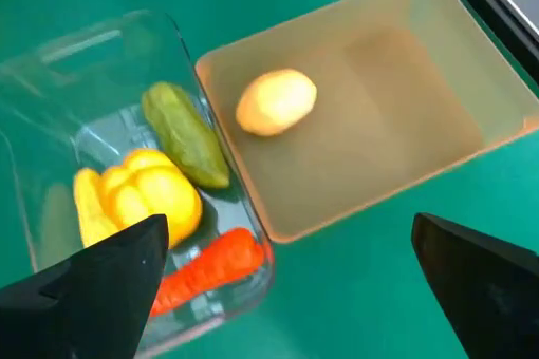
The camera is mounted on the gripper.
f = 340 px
Lining the jaws up with the carrot located at (221, 264) requires a translation of 1.8 inches left and 4.7 inches down.
Laterally, the yellow pepper located at (148, 194) lies away from the gripper tips by 3.9 inches left.
From the fingertips, the distance to the cucumber located at (184, 137) comes to 8.6 inches.
The remaining forward travel before the fingers are even with the yellow pepper located at (148, 194) is 5.6 inches.
